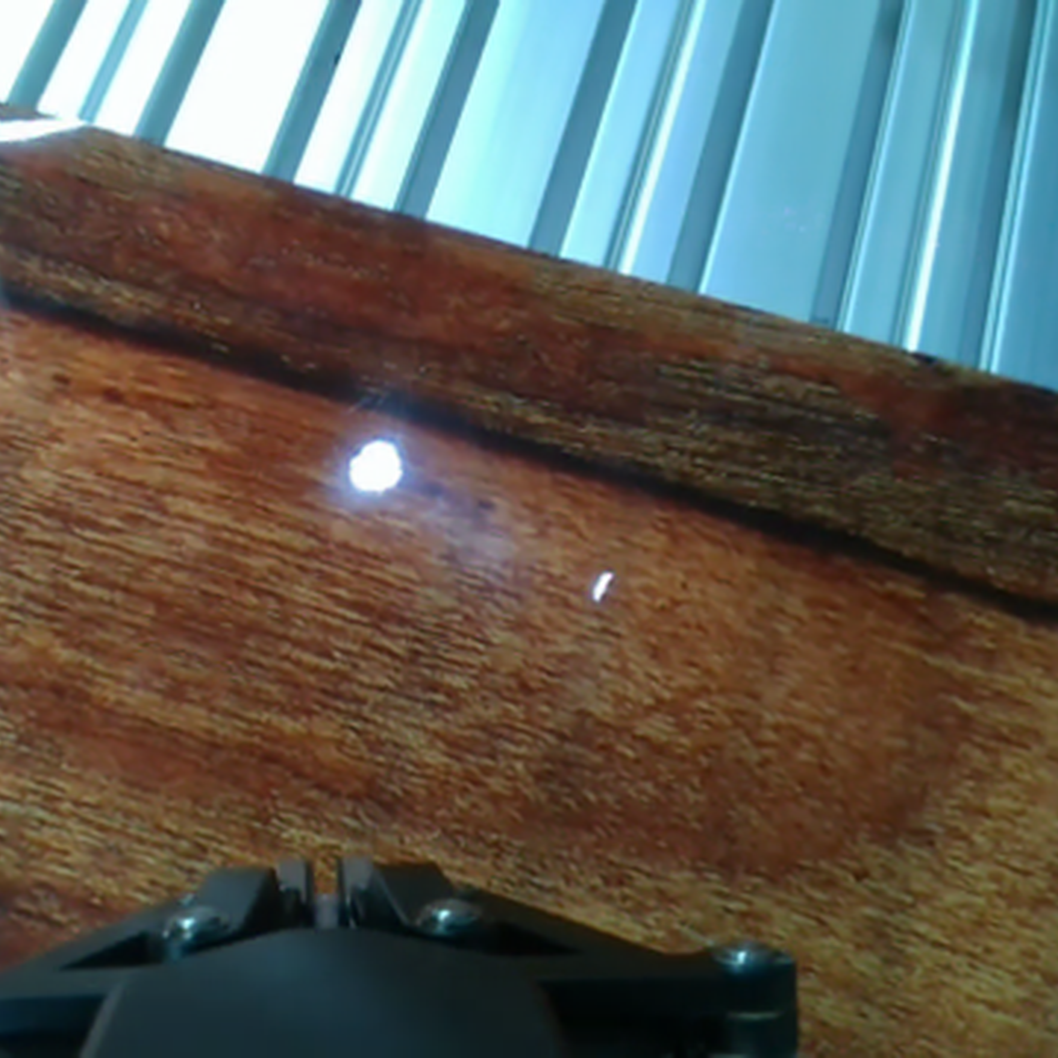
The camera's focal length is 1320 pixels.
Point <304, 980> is 20.9 centimeters above the table.
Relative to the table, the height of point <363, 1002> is 21.2 centimeters.
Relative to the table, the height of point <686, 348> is 0.0 centimeters.
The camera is 32.1 centimeters above the table.
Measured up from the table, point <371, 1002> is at 21.2 centimeters.
